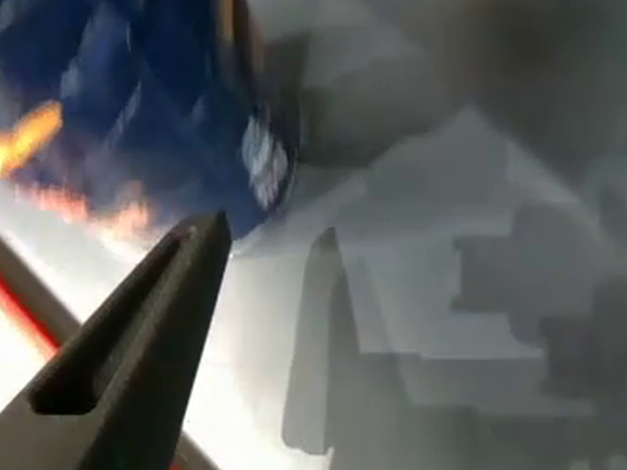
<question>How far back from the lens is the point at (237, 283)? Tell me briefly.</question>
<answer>The point at (237, 283) lies at roughly 20.4cm from the camera.</answer>
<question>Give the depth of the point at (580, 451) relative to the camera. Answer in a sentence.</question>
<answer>The distance between the camera and the point at (580, 451) comes out to 18.0cm.</answer>
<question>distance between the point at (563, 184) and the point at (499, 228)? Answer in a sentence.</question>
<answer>Going straight from the point at (563, 184) to the point at (499, 228) covers 3.0cm.</answer>
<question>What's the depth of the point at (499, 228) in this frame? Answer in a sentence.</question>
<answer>From where the picture was taken, the point at (499, 228) is about 20.5cm away.</answer>
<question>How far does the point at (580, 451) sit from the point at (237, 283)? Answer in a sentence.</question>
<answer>distance from the point at (237, 283) to the point at (580, 451) is roughly 12.0cm</answer>
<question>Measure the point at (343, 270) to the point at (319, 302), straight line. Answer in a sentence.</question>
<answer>Taking depth into account, the point at (343, 270) and the point at (319, 302) are 1.3cm apart.</answer>
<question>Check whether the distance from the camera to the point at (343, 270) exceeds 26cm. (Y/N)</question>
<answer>N</answer>
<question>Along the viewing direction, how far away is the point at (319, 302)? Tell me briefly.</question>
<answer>The point at (319, 302) is at a depth of 20.0cm.</answer>
